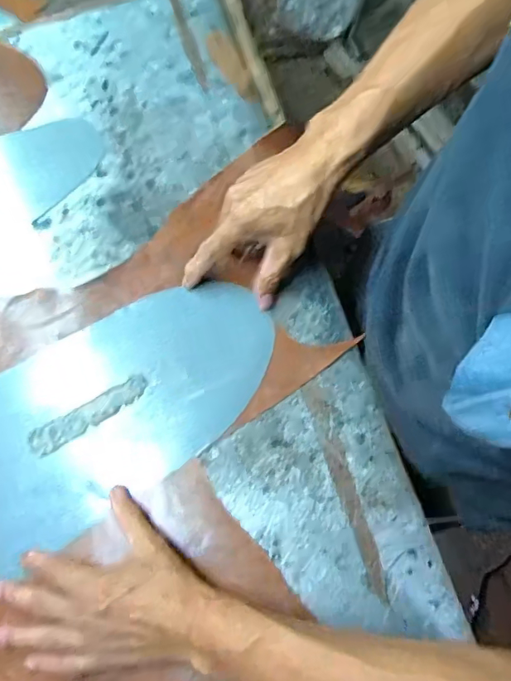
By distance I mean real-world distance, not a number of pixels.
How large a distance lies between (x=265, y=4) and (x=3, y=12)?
4.211ft

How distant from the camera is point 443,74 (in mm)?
363

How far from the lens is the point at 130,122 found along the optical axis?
53.4 centimetres

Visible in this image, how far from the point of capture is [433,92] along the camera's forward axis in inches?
14.69

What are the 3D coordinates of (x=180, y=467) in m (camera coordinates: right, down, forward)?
(-0.064, 0.109, 0.406)

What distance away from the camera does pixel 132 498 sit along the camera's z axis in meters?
0.39

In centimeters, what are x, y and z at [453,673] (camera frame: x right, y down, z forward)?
(10.8, 18.2, 24.6)

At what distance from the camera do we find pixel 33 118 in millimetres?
532

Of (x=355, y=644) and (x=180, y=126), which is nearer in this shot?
(x=355, y=644)

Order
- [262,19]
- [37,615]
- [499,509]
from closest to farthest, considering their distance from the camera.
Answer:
[37,615] → [499,509] → [262,19]

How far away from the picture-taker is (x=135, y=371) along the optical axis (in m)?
0.43

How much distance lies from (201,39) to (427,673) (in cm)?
61.4

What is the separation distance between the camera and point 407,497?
391mm

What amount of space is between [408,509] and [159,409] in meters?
0.23

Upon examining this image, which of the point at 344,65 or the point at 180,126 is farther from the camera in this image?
the point at 344,65

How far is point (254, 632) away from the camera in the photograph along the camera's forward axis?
11.43 inches

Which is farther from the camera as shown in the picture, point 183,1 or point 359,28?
point 359,28

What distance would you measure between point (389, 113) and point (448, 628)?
1.282 ft

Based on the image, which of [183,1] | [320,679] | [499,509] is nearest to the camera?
[320,679]

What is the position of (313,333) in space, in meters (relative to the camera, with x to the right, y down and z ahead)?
(0.053, -0.005, 0.449)

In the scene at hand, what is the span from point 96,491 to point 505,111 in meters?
0.38

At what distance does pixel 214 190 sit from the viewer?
0.51m

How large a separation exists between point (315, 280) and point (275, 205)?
0.299 ft
